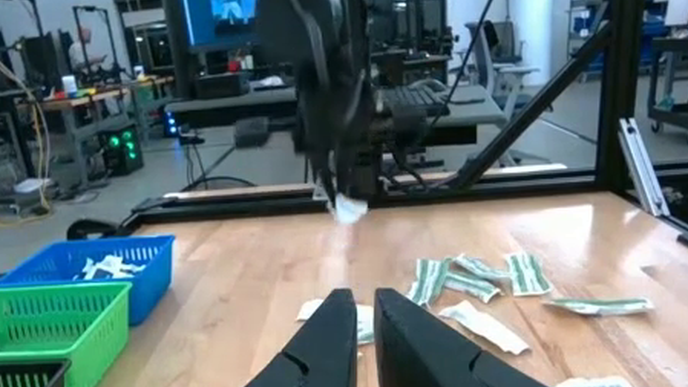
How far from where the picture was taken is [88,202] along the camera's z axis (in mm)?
3343

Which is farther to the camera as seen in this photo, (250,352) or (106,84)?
(106,84)

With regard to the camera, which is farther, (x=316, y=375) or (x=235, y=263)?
(x=235, y=263)

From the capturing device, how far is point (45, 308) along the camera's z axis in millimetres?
445

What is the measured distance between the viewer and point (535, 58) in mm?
4209

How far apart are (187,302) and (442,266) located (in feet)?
0.902

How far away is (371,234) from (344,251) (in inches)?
2.50

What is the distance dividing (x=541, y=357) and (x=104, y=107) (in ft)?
14.046

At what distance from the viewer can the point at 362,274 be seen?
1.801 ft

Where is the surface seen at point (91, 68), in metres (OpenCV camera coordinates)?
(-1.994, -0.989, 3.827)

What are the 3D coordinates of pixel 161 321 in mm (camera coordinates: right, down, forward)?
(-182, 128, 477)

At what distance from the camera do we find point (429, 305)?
46.9cm

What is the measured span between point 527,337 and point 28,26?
15.554 ft

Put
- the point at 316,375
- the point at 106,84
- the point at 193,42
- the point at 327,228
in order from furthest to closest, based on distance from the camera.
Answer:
the point at 106,84, the point at 193,42, the point at 327,228, the point at 316,375

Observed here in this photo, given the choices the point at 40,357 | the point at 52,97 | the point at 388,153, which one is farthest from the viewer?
the point at 52,97

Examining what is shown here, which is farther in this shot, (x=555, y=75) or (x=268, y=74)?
(x=268, y=74)

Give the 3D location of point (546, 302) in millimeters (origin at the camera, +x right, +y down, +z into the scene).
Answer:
(184, 100, 460)

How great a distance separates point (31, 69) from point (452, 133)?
357.9 centimetres

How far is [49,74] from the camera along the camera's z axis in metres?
3.500

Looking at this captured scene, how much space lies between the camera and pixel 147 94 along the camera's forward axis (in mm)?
4378

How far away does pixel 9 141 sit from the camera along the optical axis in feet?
11.988

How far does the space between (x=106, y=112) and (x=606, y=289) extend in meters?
4.251

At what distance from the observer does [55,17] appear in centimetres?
415.8
